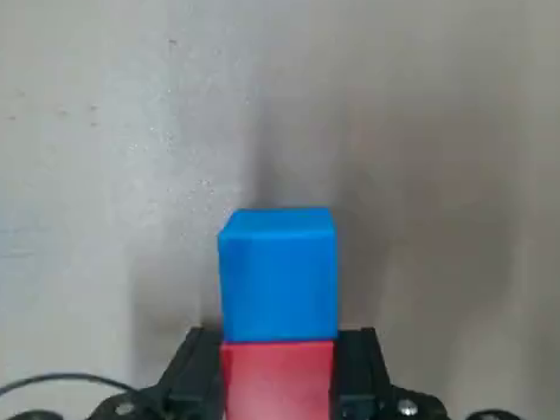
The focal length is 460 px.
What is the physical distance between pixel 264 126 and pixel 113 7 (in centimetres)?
6.6

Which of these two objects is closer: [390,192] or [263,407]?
[263,407]

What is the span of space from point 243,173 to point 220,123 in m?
0.020

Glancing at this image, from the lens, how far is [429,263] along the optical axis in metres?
0.172

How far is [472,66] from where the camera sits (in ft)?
0.535

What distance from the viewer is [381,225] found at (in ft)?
0.558

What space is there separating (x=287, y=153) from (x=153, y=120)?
0.049m

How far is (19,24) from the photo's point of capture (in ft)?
0.536

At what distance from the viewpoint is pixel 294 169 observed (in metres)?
0.168

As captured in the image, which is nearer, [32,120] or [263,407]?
[263,407]

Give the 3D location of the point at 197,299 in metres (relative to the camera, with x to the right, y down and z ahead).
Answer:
(-0.031, 0.034, 0.174)

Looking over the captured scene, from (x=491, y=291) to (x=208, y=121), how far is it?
0.126 meters

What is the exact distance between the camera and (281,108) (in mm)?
166

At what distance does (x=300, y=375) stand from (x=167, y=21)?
12.6 cm

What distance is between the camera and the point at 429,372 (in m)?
0.177

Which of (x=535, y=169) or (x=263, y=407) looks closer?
(x=263, y=407)

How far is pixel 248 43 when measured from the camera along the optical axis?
0.535 ft

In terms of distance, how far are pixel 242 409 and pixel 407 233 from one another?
8.5 cm

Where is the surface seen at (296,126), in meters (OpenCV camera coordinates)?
(0.006, -0.031, 0.166)

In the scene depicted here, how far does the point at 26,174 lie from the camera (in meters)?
0.169

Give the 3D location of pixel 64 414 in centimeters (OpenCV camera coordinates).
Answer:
(-8.2, 7.8, 18.0)
